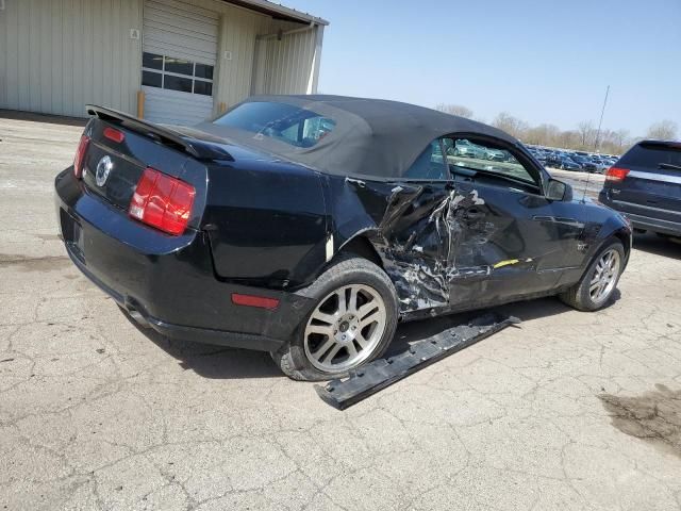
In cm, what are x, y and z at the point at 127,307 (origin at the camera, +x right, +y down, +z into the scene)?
(-103, 25, 261)

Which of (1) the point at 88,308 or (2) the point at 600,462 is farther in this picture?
(1) the point at 88,308

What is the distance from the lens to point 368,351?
3188 millimetres

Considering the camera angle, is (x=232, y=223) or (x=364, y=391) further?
(x=364, y=391)

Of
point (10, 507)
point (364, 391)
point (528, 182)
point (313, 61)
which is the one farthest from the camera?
point (313, 61)

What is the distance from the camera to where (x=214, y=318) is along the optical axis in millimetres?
2580

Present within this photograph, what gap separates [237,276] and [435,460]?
1257mm

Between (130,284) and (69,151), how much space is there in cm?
870

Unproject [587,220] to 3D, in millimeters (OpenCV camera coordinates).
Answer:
(2093, -293, 4590)

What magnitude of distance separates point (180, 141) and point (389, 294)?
4.65 ft

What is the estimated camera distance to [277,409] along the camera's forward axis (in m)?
2.72

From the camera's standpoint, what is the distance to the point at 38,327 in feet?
10.4

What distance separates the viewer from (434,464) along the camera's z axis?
8.13 ft

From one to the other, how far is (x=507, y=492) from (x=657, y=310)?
12.8ft

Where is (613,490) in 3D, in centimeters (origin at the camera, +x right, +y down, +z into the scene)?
(125, 107, 248)

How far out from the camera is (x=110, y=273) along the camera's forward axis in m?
2.64

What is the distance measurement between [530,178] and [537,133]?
7773 cm

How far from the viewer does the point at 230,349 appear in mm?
3301

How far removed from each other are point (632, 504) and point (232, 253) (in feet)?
6.91

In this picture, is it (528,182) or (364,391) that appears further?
(528,182)

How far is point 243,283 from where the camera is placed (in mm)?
2574

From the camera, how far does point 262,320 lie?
269 cm

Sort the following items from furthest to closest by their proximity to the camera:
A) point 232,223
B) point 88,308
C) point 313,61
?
point 313,61, point 88,308, point 232,223
